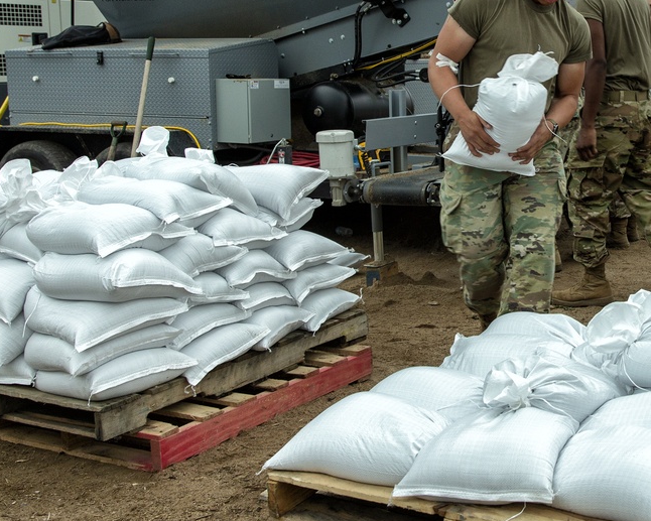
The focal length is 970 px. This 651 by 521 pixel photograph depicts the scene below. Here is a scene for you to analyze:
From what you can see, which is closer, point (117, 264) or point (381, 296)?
point (117, 264)

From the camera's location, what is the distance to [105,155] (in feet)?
24.8

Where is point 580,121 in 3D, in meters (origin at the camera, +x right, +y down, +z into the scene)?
(1.39, -0.76, 5.25)

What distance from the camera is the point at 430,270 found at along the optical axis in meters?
6.73

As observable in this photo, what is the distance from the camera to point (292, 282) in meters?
4.45

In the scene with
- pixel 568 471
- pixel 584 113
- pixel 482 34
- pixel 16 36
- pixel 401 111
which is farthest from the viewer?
pixel 16 36

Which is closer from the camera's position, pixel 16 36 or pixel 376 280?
pixel 376 280

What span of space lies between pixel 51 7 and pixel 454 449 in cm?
882

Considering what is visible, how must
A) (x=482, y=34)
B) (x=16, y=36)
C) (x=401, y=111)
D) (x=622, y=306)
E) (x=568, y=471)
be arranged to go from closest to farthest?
(x=568, y=471) < (x=622, y=306) < (x=482, y=34) < (x=401, y=111) < (x=16, y=36)

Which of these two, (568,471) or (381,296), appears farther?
(381,296)

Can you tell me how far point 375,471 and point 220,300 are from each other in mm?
1578

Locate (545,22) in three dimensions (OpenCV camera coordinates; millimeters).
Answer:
(898, -971, 3933)

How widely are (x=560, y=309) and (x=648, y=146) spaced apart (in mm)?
1036

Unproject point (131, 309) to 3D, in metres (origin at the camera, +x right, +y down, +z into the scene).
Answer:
(-0.72, 0.18, 3.68)

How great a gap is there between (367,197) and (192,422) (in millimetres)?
2853

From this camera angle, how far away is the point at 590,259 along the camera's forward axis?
5493 millimetres

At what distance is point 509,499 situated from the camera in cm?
242

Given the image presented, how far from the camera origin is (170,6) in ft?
25.6

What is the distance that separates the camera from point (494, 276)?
4.21 metres

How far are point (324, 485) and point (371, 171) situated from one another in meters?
4.18

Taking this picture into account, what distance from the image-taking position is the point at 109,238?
367cm

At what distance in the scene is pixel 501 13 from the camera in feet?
12.7

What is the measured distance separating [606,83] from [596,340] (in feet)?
8.84
